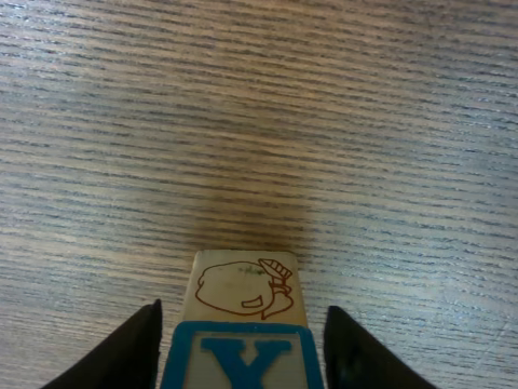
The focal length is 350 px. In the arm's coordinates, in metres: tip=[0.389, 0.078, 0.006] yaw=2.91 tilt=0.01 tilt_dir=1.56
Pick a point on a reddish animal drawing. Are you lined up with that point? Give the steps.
Reddish animal drawing: at (244, 290)
Spot straight below the gripper: (242, 281)
Gap right in the image ≈ 0.001 m
Gap up in the image ≈ 0.014 m (as if seen from straight overhead; perspective puts the point's pixel below the landing spot)
Image right, in the arm's axes = (cos(yaw), sin(yaw)) = (cos(2.91), sin(2.91)) = (-0.973, 0.230)
Image up, in the arm's axes = (-sin(yaw), cos(yaw)) = (-0.230, -0.973)
Move = gap right × image right + gap up × image up = 0.001 × (-0.973, 0.230) + 0.014 × (-0.230, -0.973) = (-0.004, -0.013) m
Goal = tip + move = (0.389, 0.078) + (-0.004, -0.013) = (0.385, 0.065) m
Distance to move = √((-0.004)² + (-0.013)²) = 0.014 m
Lined up (within 0.02 m)? 0.014 < 0.02, so yes
